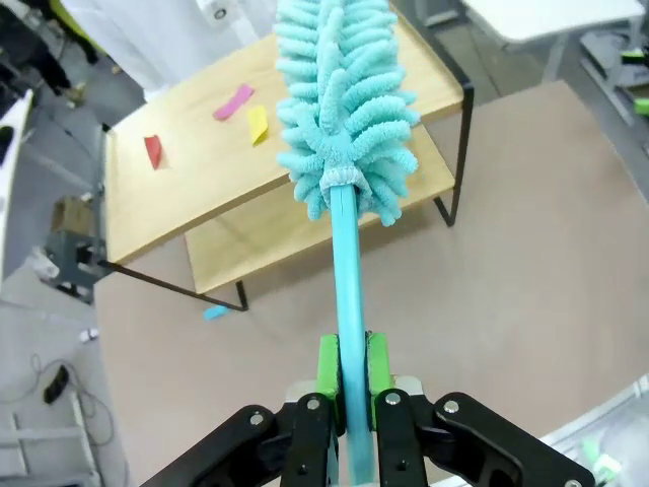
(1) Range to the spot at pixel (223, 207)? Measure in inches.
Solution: The depth is 13.2in.
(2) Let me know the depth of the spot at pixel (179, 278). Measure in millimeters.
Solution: About 722mm.
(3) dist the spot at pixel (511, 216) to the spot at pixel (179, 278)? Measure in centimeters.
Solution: My estimate is 65.4cm.
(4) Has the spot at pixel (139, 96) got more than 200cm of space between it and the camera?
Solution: yes
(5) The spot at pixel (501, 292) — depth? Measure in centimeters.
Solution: I'd estimate 56.1cm.
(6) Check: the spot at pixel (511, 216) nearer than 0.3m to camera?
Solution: no
